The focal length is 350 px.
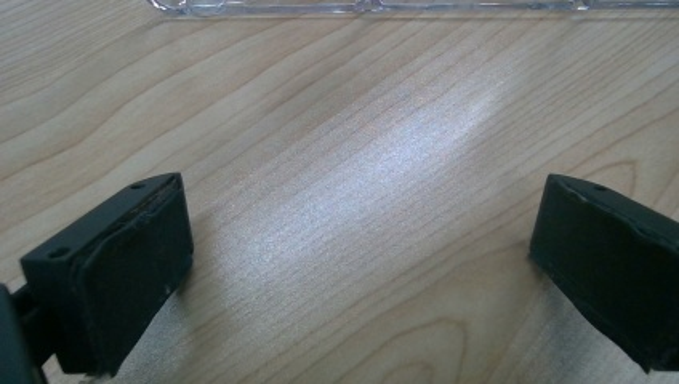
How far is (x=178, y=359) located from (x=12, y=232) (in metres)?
0.061

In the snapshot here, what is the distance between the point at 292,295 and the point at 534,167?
0.082 meters

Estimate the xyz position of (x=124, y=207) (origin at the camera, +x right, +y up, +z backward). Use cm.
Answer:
(-4.2, -0.3, -6.7)

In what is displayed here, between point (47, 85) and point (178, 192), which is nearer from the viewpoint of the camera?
point (178, 192)

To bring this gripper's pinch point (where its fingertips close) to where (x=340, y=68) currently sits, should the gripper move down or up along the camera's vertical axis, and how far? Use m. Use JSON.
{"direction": "up", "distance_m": 0.045}

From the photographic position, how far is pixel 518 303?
92mm

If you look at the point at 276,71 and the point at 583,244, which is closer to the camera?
the point at 583,244

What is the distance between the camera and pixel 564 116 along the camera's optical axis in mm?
115

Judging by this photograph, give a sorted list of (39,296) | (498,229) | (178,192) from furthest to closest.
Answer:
(498,229), (178,192), (39,296)

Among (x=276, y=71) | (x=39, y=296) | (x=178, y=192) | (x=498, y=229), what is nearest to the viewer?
(x=39, y=296)

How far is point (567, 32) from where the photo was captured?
13.0cm

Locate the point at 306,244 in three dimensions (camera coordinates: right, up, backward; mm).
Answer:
(-9, -14, -97)

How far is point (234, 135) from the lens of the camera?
4.34 inches

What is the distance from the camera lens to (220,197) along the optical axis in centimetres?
10.2

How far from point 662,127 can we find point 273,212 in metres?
0.129

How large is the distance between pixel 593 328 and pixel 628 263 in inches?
1.49

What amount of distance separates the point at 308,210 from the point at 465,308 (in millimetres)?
50

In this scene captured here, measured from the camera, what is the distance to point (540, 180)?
0.106m

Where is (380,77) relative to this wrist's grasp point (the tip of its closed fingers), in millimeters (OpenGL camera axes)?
(4, 42, -9)

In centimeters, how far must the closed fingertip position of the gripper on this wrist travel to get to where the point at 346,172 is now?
1.3

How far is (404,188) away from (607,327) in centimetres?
5.7

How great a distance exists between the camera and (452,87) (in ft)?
0.390

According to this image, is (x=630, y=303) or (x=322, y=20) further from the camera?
(x=322, y=20)

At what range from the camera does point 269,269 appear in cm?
9.4

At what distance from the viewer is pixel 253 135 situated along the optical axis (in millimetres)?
110

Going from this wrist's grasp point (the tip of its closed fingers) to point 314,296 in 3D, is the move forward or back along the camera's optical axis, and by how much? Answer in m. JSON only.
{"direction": "back", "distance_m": 0.020}

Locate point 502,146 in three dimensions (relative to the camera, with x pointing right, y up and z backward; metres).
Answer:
(0.052, 0.015, -0.110)
